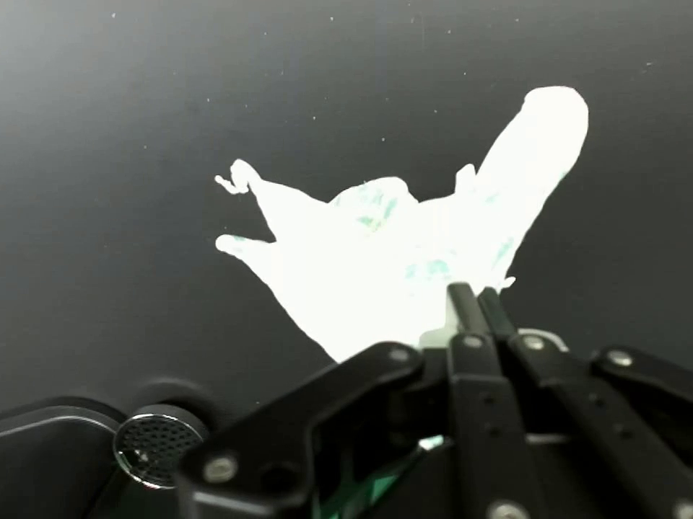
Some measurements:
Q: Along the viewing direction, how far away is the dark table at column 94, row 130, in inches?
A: 17.0 in
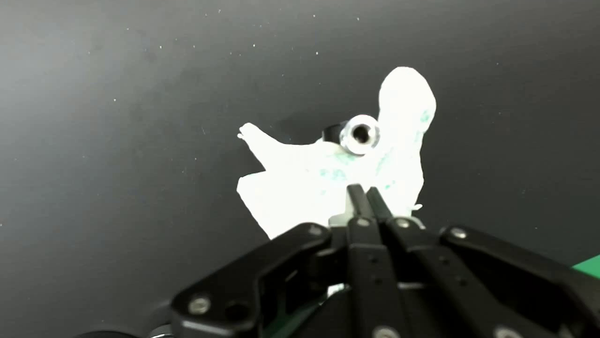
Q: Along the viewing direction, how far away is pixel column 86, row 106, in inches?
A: 12.5 in
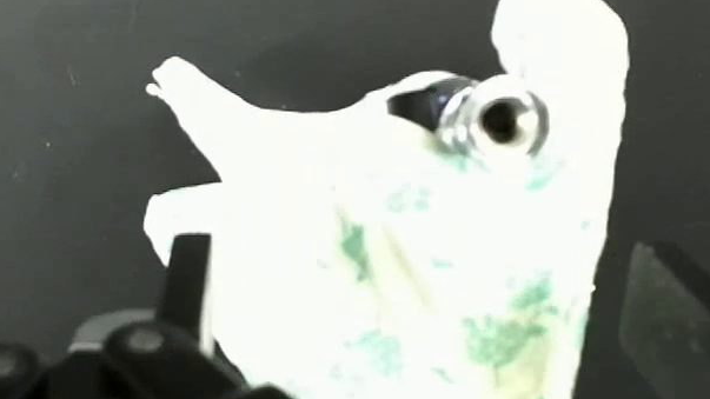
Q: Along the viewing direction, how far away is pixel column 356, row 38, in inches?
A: 13.0 in
